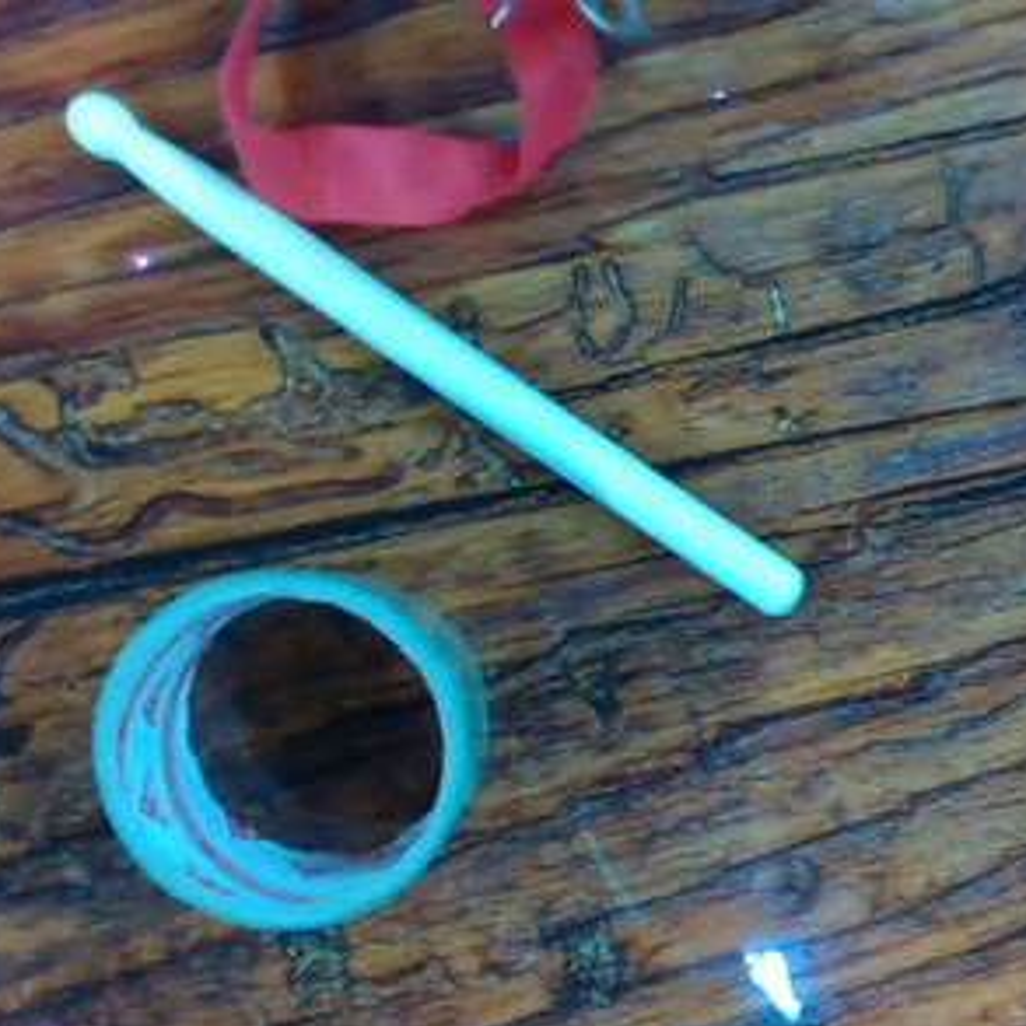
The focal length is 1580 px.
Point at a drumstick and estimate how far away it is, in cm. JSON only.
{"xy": [253, 229], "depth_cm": 41.9}
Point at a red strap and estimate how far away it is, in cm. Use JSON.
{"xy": [393, 176], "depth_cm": 41.8}
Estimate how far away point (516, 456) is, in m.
0.437
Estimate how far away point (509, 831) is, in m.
0.443
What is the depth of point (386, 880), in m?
0.385
